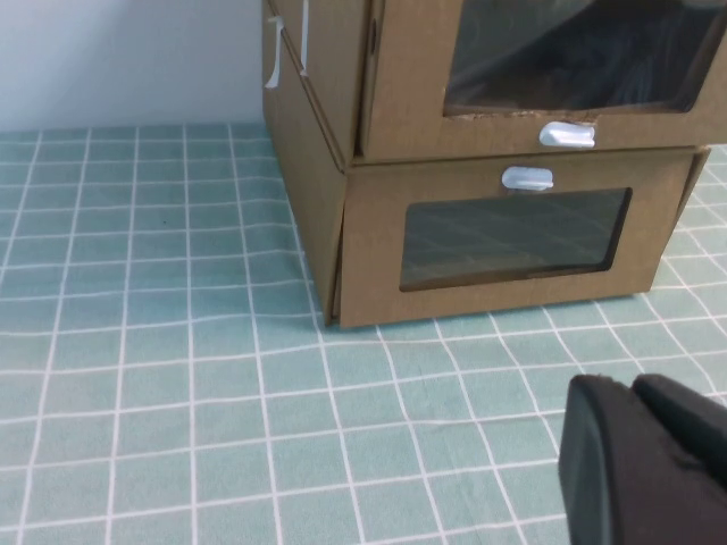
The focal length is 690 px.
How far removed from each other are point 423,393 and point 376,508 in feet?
0.315

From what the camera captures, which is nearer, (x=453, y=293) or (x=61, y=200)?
(x=453, y=293)

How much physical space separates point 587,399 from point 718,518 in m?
0.034

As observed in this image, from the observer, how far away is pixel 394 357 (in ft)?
1.644

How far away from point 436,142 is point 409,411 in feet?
0.593

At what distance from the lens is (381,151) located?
0.422 m

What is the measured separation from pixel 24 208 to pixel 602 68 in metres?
0.474

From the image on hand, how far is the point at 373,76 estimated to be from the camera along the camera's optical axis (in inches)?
15.40

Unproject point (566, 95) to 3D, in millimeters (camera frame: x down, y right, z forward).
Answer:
(-119, 134, 444)

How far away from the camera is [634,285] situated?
0.572 m

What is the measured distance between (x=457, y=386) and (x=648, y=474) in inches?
16.09

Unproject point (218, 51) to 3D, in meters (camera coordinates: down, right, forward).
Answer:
(-0.235, -0.140, 0.705)

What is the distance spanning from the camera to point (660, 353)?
20.91 inches

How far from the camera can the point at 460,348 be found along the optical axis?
1.695ft

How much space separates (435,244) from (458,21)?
16.1 cm

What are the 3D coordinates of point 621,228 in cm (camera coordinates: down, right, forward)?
(-4.0, 20.2, 52.8)

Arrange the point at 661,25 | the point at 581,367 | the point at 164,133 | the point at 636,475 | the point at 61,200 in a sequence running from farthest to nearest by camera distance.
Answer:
the point at 164,133, the point at 61,200, the point at 581,367, the point at 661,25, the point at 636,475

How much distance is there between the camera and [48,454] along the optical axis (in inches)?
16.52

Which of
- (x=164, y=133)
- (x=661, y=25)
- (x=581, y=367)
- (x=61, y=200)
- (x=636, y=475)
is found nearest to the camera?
(x=636, y=475)

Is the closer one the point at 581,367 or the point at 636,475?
the point at 636,475

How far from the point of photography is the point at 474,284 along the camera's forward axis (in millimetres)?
520

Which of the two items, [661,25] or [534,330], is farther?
[534,330]

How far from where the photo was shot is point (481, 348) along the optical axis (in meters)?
0.519
